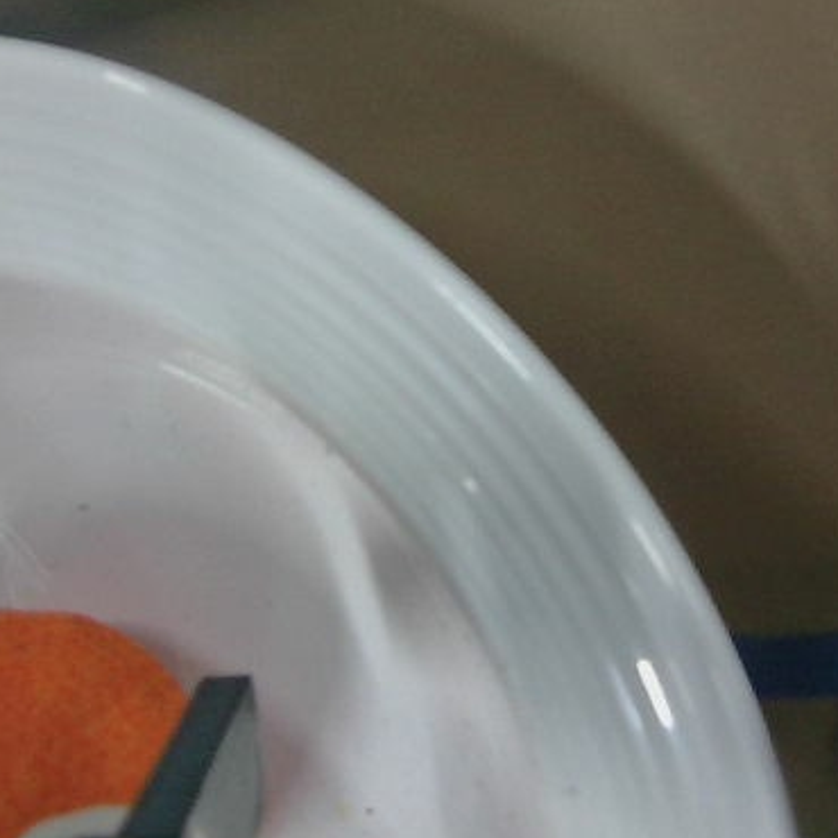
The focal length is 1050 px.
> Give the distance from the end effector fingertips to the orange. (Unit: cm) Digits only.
7.9
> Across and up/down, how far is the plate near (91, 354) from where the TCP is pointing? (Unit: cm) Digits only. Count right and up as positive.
(-7.0, 5.2)
